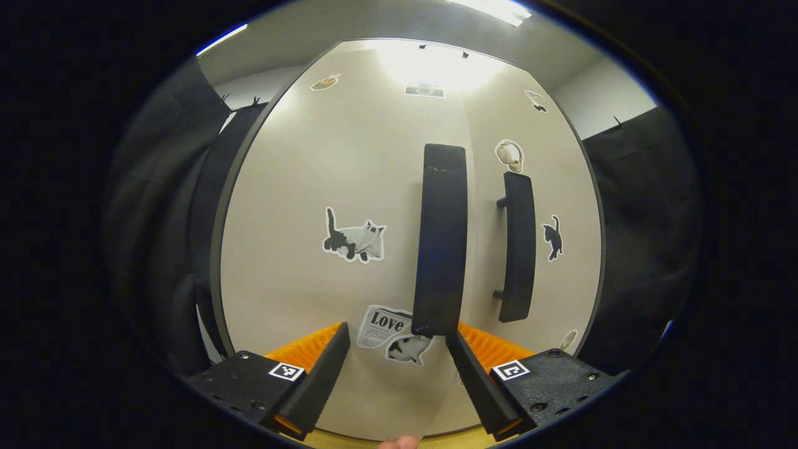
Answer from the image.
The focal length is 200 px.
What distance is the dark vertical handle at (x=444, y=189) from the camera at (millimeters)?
Roughly 133 millimeters.
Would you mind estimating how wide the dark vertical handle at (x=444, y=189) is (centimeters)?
Maybe 3.1 centimeters.
